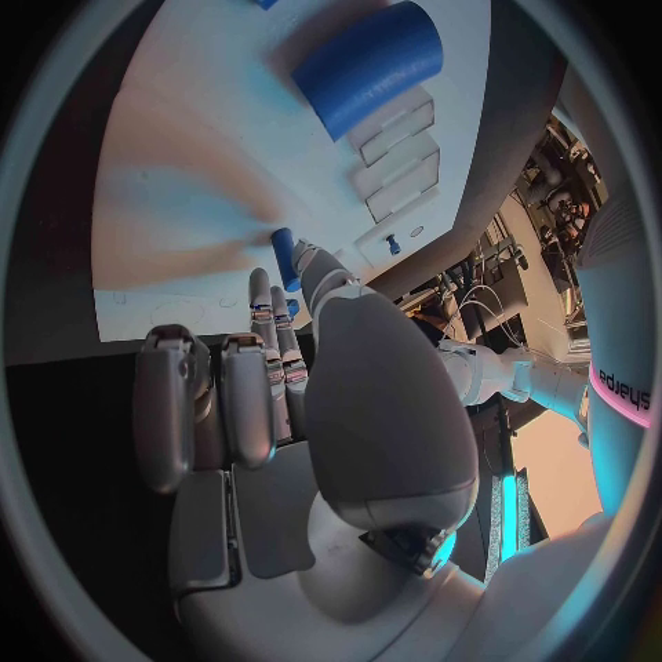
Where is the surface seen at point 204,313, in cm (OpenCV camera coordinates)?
(-14.8, -1.6, 20.0)

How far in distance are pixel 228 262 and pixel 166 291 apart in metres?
0.066

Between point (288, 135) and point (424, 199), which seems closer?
point (288, 135)

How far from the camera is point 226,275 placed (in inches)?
6.47

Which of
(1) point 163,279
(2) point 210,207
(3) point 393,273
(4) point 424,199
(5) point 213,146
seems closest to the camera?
(5) point 213,146

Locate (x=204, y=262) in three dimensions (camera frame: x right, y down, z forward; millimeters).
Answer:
(-103, -46, 135)

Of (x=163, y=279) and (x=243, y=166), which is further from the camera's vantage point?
(x=163, y=279)

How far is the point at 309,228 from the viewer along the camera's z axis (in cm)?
16.1

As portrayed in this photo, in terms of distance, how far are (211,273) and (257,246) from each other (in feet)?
0.160

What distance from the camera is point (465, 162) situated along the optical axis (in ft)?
0.441

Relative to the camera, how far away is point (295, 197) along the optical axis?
124 mm

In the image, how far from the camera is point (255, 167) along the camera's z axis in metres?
0.091

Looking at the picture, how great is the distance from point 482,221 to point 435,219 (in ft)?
0.729

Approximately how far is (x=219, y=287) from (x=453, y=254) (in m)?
0.574

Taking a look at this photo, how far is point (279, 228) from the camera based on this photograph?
14.5cm

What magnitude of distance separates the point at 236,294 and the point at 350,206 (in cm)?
14.6

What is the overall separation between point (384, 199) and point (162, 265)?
0.183m

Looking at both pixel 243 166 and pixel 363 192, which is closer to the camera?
pixel 243 166

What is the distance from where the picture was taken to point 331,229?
17.5cm

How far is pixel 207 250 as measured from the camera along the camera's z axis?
12.6 centimetres

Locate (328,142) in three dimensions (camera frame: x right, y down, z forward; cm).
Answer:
(0.2, -9.4, 9.4)

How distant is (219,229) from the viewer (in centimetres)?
11.7

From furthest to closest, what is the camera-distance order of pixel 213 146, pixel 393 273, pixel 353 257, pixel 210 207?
pixel 393 273, pixel 353 257, pixel 210 207, pixel 213 146
